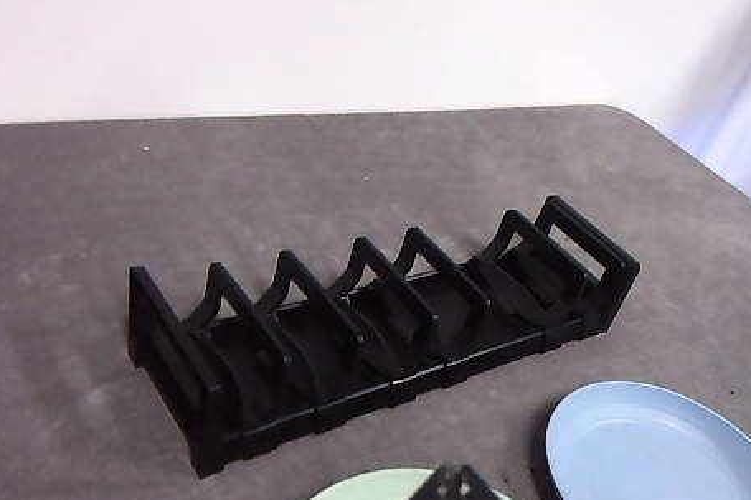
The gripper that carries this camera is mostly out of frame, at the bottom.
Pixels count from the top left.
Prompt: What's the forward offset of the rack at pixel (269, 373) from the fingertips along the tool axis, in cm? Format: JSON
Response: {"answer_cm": 34.2}

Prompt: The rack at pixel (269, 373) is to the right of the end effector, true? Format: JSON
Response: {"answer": false}

